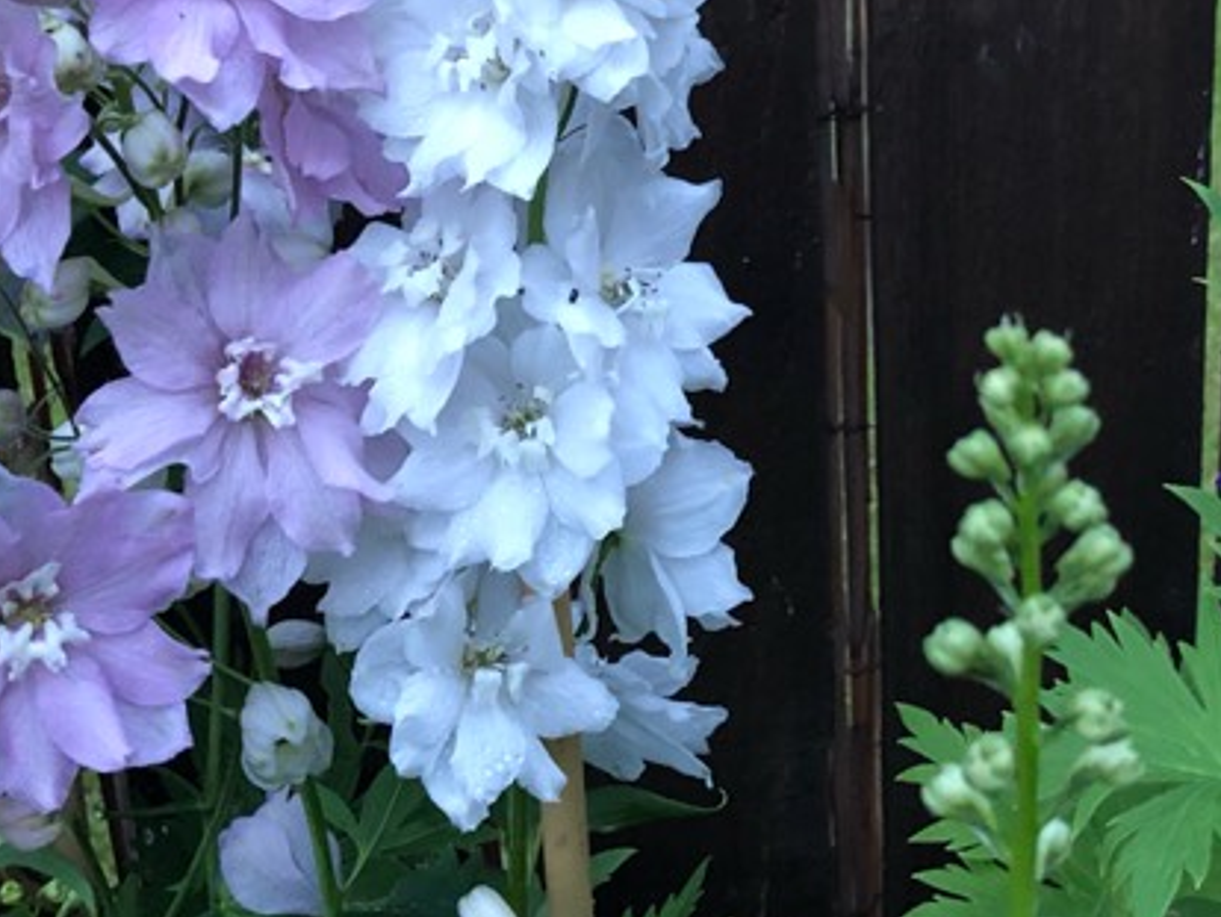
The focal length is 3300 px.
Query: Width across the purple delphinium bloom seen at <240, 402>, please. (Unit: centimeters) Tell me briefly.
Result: About 6.1 cm.
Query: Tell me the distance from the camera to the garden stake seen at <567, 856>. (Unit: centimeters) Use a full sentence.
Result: The camera is 77.0 cm from the garden stake seen at <567, 856>.
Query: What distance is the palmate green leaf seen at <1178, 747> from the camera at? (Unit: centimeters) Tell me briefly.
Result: 78.2 cm or so.
